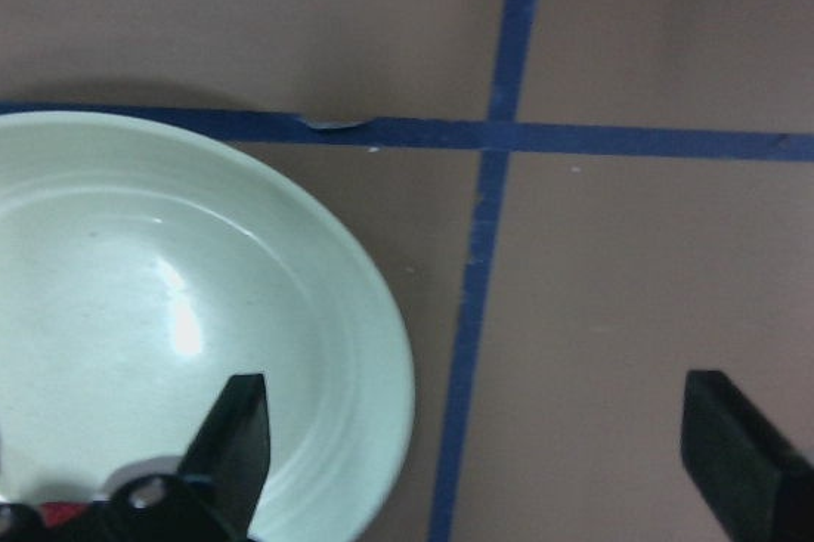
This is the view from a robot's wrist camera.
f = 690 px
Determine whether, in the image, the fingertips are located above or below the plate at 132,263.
Below.
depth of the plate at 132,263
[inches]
Around 8.4 inches.
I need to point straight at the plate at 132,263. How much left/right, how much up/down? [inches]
Left 4.0 inches; up 0.5 inches.
